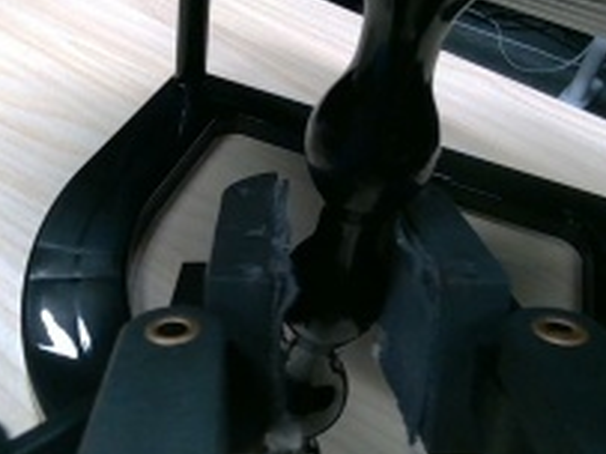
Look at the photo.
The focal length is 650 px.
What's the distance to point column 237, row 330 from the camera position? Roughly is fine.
Roughly 8 cm.
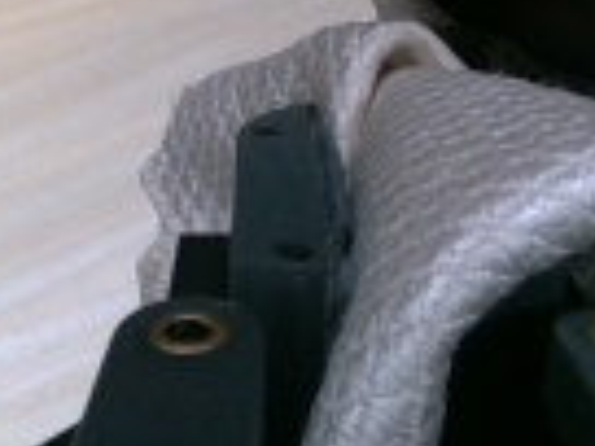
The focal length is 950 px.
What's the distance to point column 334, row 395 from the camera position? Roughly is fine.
Roughly 8 cm.
